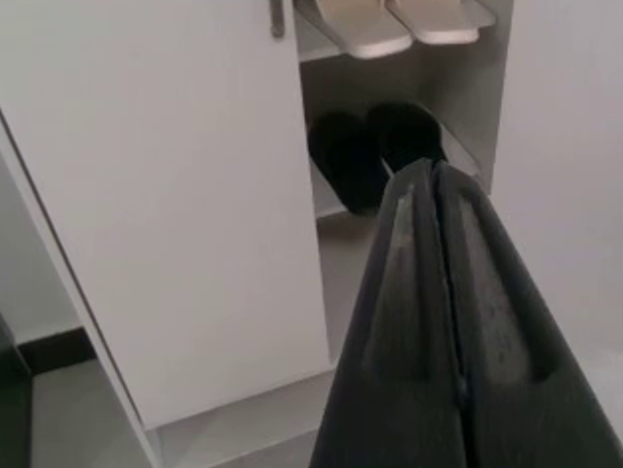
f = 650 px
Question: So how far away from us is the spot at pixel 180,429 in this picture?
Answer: Approximately 0.906 meters

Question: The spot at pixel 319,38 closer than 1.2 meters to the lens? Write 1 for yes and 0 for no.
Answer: 1

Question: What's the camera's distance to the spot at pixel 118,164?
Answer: Approximately 0.564 meters

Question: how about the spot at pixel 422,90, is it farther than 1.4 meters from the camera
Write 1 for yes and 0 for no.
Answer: 0

